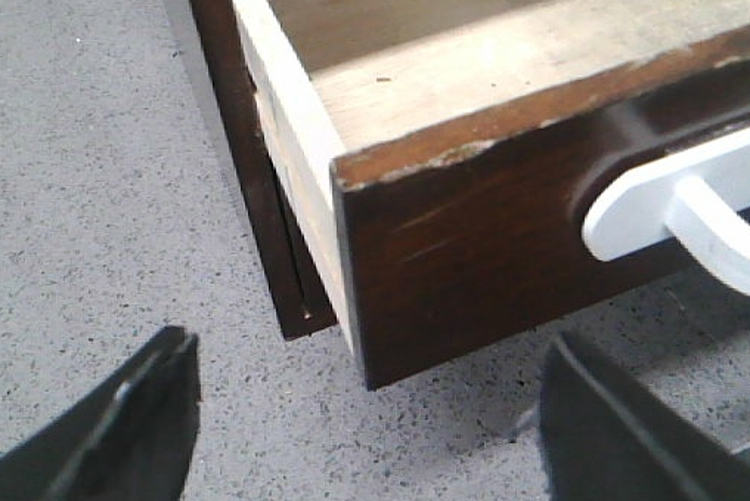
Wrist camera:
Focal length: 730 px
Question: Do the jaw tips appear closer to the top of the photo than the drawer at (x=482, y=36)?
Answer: No.

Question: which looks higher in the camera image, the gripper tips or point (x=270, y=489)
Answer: In the camera image, the gripper tips appear higher than point (x=270, y=489).

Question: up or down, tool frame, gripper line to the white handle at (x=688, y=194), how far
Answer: The white handle at (x=688, y=194) is 1.1 centimetres up.

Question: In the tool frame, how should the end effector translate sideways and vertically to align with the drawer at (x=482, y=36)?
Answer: It's 4.7 centimetres right and 2.2 centimetres up in the gripper's frame.

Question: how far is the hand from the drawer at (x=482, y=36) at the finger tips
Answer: Around 19.4 centimetres to the drawer at (x=482, y=36).

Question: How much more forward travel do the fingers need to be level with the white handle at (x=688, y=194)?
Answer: The white handle at (x=688, y=194): 5.0 centimetres.

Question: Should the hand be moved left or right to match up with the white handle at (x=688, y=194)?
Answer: Going by the photo, right.

